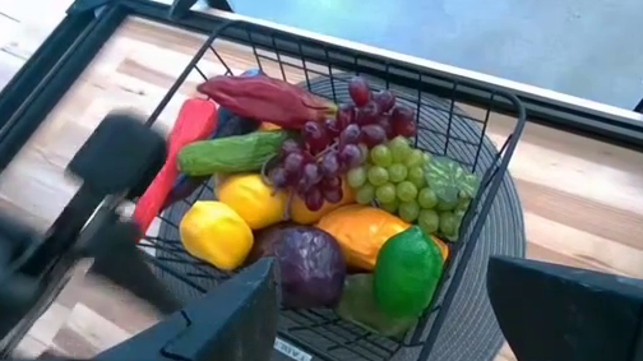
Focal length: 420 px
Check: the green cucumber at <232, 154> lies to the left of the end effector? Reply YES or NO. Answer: YES
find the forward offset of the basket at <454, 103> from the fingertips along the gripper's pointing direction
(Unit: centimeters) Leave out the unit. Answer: 36.9
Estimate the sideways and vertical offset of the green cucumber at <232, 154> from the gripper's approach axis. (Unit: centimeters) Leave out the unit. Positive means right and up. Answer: [-11.0, -3.1]
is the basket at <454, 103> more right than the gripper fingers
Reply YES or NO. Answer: YES
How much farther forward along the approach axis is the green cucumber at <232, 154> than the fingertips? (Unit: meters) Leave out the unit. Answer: 0.252
